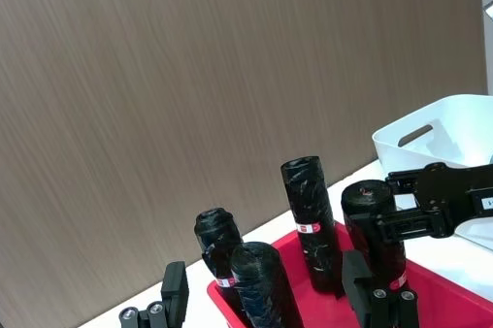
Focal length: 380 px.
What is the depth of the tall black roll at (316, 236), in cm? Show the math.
True size ~ 16.2 cm
Endpoints: (298, 158), (330, 291)
Size in pixels = sqrt((330 - 298)**2 + (291 - 158)**2) = 137 px
Distance from the camera = focal length * true size / size in pixels = 380 * 16.2 / 137 = 44.9 cm
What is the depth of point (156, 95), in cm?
53.6
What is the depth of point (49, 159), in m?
0.489
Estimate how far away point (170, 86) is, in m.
0.543
